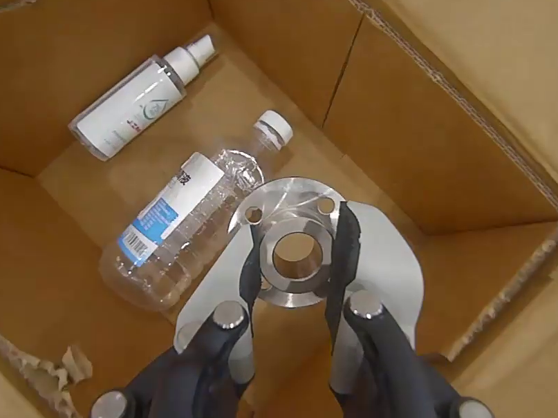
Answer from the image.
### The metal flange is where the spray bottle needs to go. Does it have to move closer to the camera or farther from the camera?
closer

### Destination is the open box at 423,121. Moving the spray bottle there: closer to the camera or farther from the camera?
closer

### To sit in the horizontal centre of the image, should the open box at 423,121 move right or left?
left

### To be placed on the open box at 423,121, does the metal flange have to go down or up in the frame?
up

